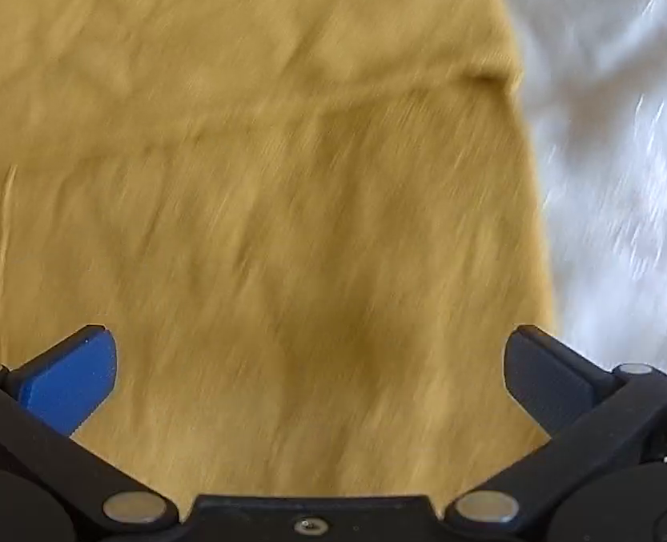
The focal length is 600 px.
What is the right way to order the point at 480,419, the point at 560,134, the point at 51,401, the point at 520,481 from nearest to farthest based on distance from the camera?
1. the point at 520,481
2. the point at 51,401
3. the point at 480,419
4. the point at 560,134

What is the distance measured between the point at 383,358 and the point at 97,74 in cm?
16.1

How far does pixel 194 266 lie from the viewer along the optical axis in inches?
7.46

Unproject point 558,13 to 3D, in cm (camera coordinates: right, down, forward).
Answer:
(9.0, -9.9, 20.5)

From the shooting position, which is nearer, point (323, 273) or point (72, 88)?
point (323, 273)

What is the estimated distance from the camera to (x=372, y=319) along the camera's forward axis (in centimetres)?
17.6

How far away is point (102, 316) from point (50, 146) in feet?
0.253

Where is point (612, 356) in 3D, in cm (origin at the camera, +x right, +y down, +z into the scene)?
(8.5, 2.8, 16.6)

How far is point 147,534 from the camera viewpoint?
0.056m

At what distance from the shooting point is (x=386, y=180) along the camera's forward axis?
0.189m

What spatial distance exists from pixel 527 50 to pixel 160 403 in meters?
0.179

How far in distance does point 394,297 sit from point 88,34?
0.567 feet

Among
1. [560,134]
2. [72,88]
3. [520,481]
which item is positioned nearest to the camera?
[520,481]

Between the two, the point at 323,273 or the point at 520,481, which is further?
the point at 323,273

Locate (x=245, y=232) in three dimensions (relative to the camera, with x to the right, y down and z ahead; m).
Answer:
(-0.029, -0.012, 0.191)

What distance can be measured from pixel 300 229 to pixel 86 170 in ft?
0.287

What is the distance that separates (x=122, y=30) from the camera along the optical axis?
0.225 meters

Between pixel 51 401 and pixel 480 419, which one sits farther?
pixel 480 419

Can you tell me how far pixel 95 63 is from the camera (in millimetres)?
221

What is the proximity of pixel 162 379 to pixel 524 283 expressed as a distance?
116 mm

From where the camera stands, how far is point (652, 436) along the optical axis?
79mm

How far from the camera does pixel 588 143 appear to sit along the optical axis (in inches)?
7.42

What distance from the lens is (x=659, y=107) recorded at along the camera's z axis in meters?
0.188
